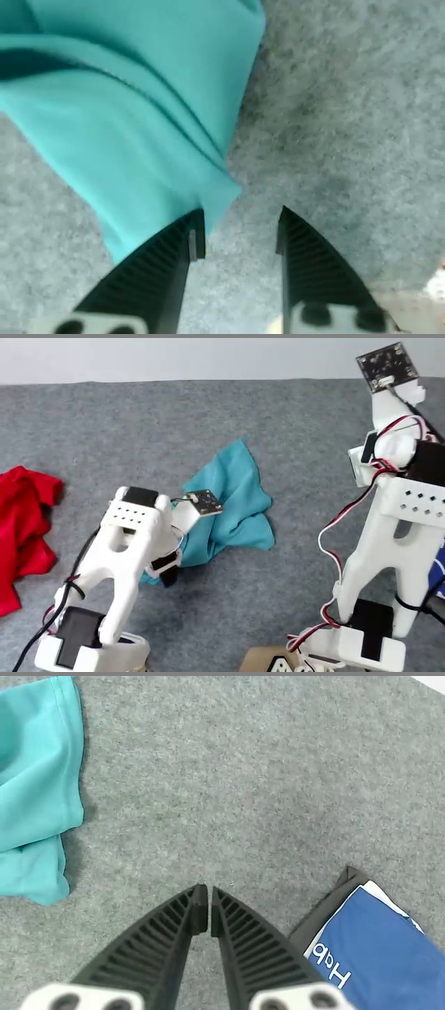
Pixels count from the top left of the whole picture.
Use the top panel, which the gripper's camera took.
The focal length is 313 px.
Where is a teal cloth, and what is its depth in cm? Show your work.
Pixel: (133, 118)
Opposite edges: (21, 131), (232, 131)
Size in the image = 232 - 21 = 211 px
True size: about 9.2 cm
Distance = focal length * true size / size in the image = 313 * 9.2 / 211 = 13.6 cm
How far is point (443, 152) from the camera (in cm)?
16.6
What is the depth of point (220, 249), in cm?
18.6
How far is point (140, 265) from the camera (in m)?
0.098
